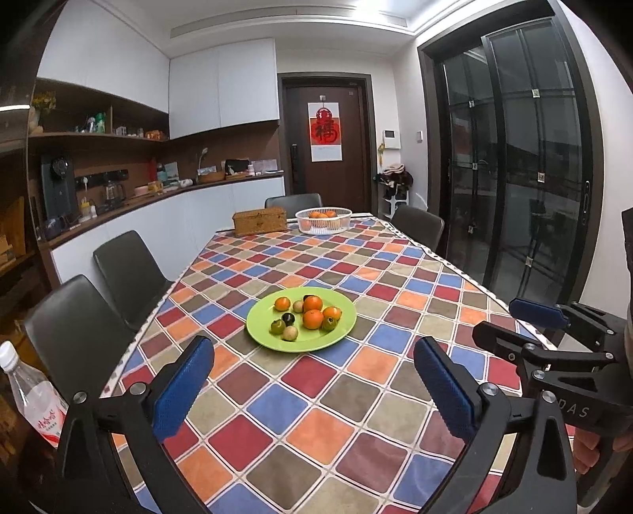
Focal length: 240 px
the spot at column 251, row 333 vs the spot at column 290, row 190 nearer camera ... The spot at column 251, row 333
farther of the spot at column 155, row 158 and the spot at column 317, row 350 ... The spot at column 155, row 158
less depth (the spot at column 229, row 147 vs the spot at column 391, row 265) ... The spot at column 391, row 265
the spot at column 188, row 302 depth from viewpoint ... 0.586 m
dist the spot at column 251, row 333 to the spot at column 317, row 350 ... 0.126 m
